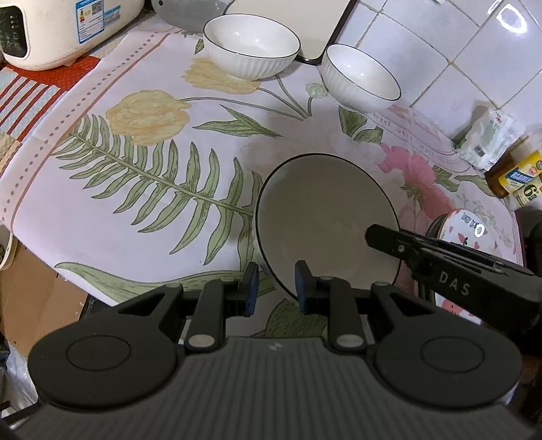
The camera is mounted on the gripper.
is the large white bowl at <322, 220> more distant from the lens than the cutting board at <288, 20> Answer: no
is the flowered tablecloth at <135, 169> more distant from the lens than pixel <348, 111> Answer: no
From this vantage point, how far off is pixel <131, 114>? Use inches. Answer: The range from the camera to pixel <131, 114> is 8.8 in.
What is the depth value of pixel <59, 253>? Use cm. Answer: Along the camera's viewing axis, pixel <59, 253> is 15.3 cm out.
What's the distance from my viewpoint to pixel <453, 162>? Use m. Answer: The camera sees pixel <453, 162> at a depth of 0.381 m.
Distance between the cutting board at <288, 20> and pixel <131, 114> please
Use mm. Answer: The real-world distance between the cutting board at <288, 20> and pixel <131, 114> is approximately 257 mm.
